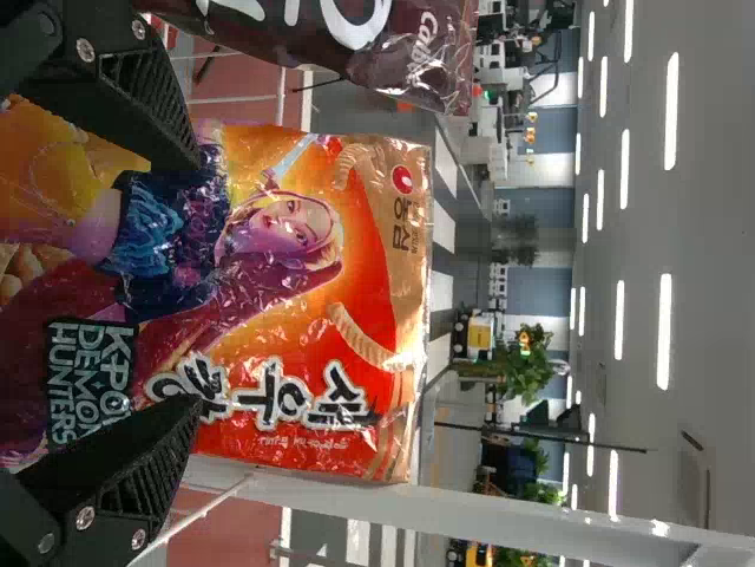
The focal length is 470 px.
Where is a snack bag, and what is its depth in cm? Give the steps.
Location: (253, 282)
Edge pixels: (203, 452), (218, 124)
Apparent span = √((218 - 203)² + (452 - 124)²) = 328 px
True span ≈ 13.7 cm
Distance = focal length · true span / apparent span = 470 · 13.7 / 328 = 19.6 cm
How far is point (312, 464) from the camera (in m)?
0.204
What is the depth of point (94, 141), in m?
0.176
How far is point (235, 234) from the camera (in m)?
0.189
